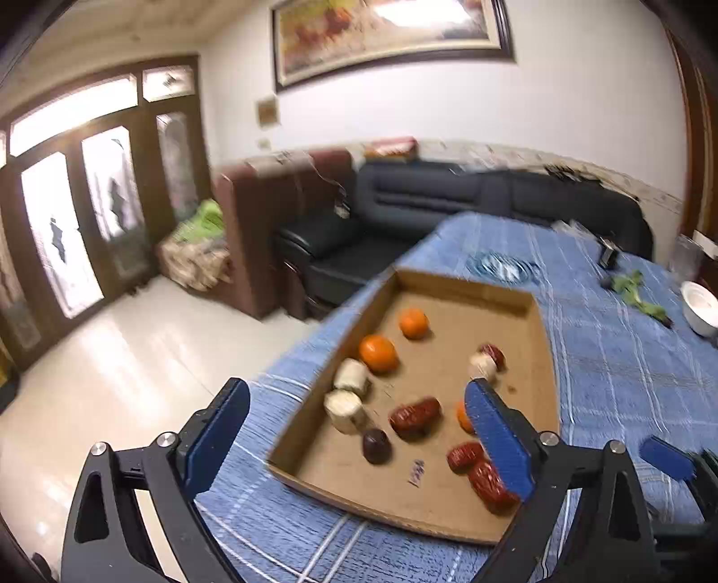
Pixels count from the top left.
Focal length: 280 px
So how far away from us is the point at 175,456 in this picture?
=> 5.7 centimeters from the camera.
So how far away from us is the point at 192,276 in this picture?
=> 181.7 centimeters from the camera.
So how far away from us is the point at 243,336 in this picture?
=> 156.9 centimeters from the camera.
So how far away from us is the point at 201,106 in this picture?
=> 228.8 centimeters from the camera.
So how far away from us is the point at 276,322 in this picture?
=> 166.7 centimeters from the camera.
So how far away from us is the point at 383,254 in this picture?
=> 141.2 centimeters from the camera.
